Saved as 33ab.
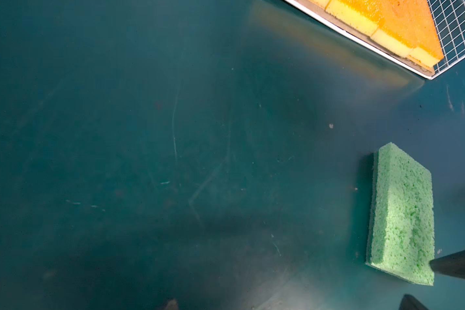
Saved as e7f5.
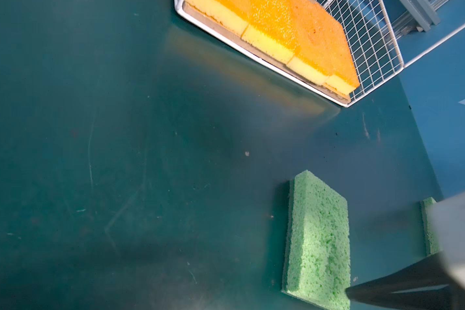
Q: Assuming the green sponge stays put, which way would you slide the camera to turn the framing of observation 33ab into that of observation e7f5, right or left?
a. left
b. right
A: b. right
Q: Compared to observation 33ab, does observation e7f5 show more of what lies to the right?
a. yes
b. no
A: a. yes
